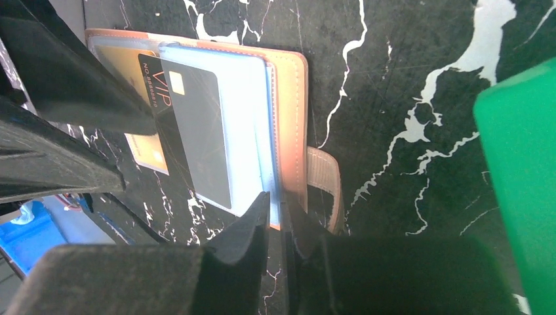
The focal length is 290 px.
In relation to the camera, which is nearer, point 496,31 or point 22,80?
point 496,31

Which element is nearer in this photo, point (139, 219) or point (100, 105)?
point (100, 105)

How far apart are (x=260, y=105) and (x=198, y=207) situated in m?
0.133

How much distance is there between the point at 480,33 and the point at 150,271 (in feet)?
0.312

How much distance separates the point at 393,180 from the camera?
0.114 m

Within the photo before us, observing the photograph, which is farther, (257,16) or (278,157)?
(278,157)

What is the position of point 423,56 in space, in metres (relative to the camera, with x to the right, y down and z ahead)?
(0.045, -0.032, 0.087)

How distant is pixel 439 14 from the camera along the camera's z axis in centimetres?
8.0

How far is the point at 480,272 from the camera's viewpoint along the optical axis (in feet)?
0.102

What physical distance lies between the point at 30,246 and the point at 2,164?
2.851 ft

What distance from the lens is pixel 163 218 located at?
0.938ft

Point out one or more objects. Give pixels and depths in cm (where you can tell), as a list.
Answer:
- black VIP card [193,125]: 15.6 cm
- card holder [292,98]: 11.7 cm
- green plastic bin [524,165]
- gold card [147,154]: 21.7 cm

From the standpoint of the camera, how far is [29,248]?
75.7 centimetres

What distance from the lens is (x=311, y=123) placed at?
0.405ft

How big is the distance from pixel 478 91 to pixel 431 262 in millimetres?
74

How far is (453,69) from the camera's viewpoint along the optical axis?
0.084 metres

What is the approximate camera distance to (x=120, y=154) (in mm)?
271

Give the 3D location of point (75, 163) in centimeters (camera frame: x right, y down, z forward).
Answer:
(-9.3, 0.1, 12.9)
